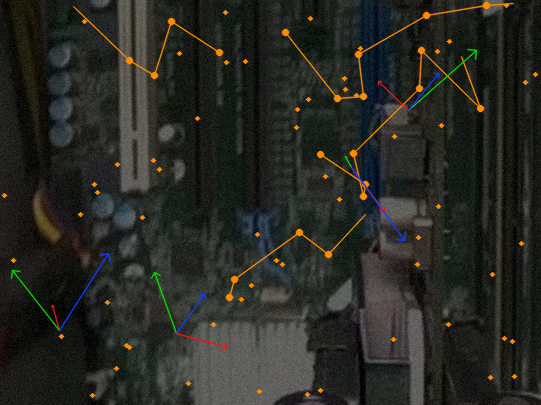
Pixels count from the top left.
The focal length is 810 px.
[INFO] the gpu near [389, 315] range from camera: 0.146 m
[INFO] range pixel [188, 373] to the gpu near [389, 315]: 0.168 m
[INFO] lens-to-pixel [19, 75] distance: 0.278 m
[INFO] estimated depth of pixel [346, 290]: 0.290 m
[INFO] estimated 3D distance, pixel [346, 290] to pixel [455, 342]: 0.149 m
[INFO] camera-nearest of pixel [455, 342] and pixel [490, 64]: Pixel [455, 342]
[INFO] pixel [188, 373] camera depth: 0.301 m
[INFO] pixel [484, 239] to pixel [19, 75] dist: 0.169 m
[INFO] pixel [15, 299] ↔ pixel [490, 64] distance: 0.168 m
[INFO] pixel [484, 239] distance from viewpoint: 0.283 m
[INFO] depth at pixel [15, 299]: 0.235 m
